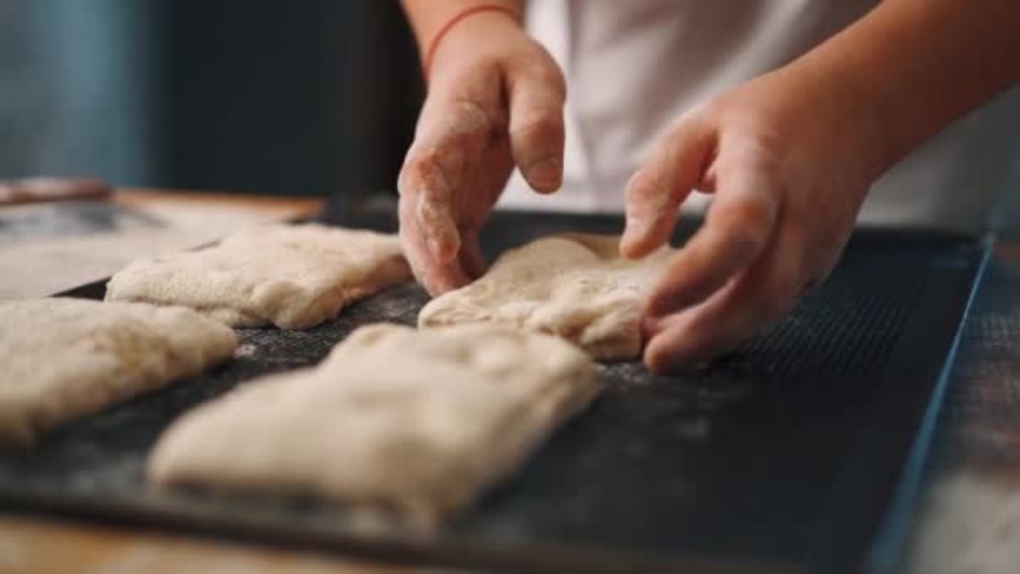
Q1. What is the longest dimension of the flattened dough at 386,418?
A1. 6.1 inches

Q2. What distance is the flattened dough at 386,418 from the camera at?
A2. 21.7 inches

